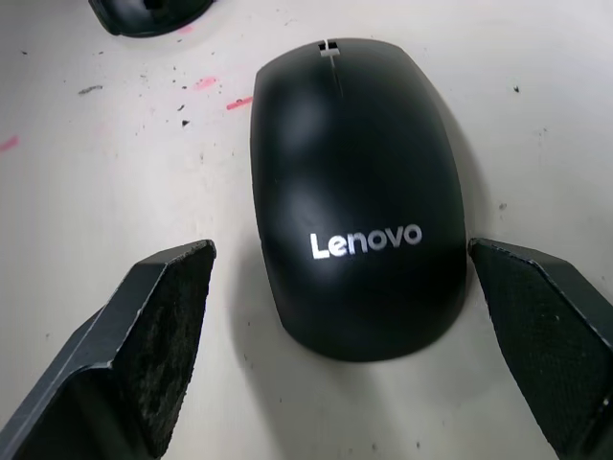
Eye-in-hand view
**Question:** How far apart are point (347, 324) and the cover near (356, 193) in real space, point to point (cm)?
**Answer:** Roughly 3.2 cm

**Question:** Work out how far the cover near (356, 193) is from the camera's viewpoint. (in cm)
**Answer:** Roughly 9.4 cm

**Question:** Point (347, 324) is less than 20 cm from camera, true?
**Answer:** Yes

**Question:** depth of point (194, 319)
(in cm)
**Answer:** Roughly 8.7 cm

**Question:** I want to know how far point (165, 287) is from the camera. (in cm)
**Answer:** Roughly 7.0 cm

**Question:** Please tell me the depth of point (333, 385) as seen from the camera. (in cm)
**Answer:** Roughly 9.3 cm

